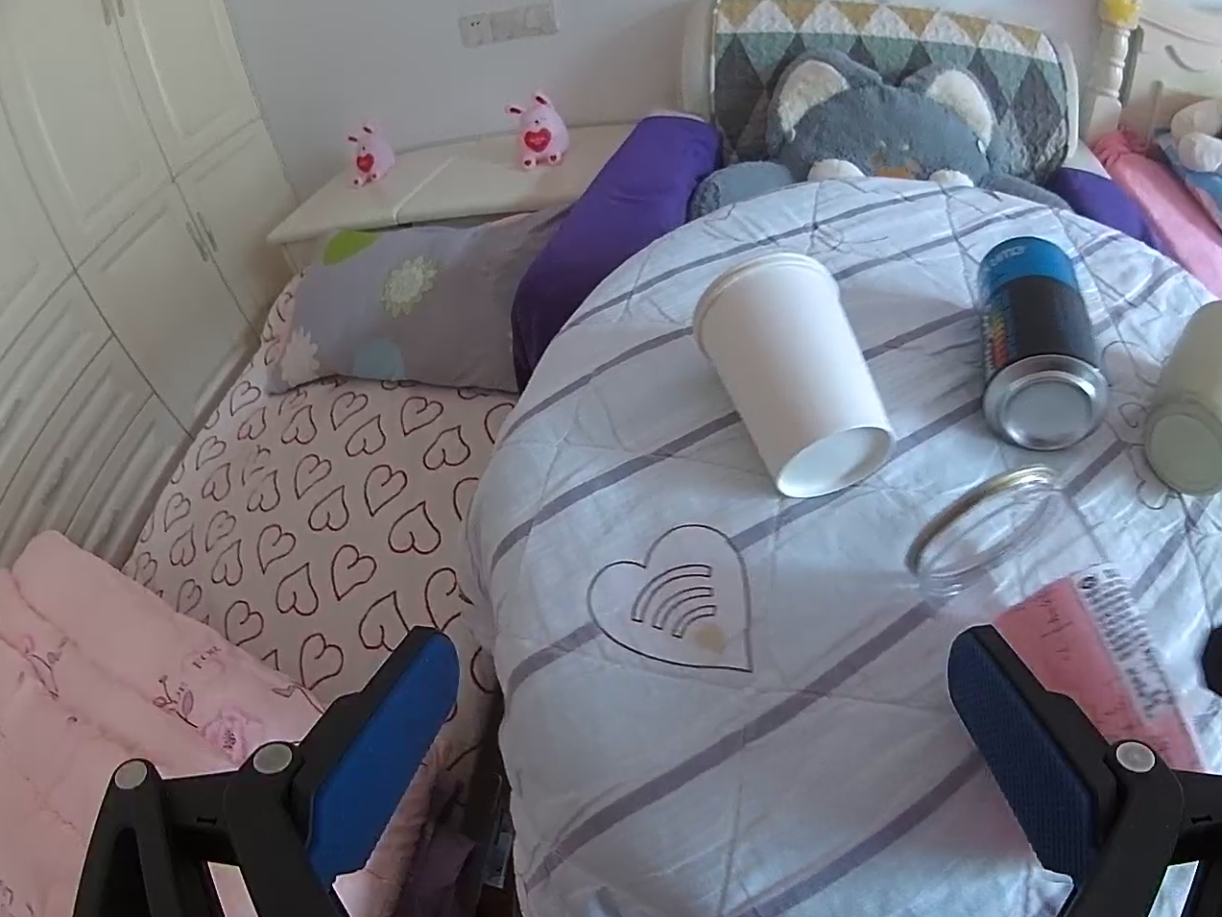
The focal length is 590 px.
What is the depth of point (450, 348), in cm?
92.6
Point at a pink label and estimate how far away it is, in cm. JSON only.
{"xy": [1077, 633], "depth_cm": 14.4}
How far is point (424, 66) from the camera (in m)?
1.136
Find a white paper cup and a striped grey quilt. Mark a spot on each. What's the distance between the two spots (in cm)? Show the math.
White paper cup: at (773, 333), depth ≈ 24.2 cm
Striped grey quilt: at (752, 788), depth ≈ 18.2 cm
Offset across the image ≈ 16.7 cm
Depth offset = 24.2 - 18.2 = 6.0 cm
Distance = sqrt(offset across the image^2 + depth offset^2) = sqrt(16.7^2 + 6.0^2) = 17.7 cm
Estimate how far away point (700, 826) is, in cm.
17.7
